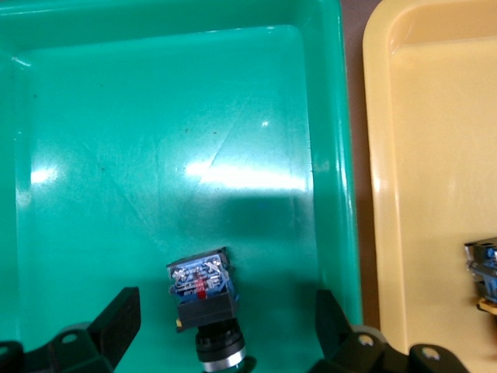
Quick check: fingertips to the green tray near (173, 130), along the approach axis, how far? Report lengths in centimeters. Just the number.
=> 5.6
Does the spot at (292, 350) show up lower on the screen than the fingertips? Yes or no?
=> Yes.
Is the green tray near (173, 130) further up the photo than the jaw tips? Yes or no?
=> Yes.
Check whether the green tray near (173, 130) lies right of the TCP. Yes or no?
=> No.
